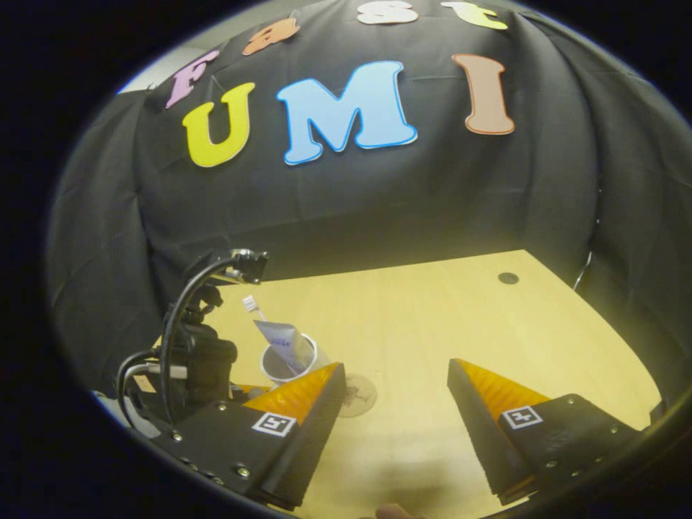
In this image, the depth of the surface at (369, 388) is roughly 0.296 m.
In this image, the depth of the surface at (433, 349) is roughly 0.338 m.
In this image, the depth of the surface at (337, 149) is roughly 0.539 m.
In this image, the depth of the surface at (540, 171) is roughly 0.397 m.
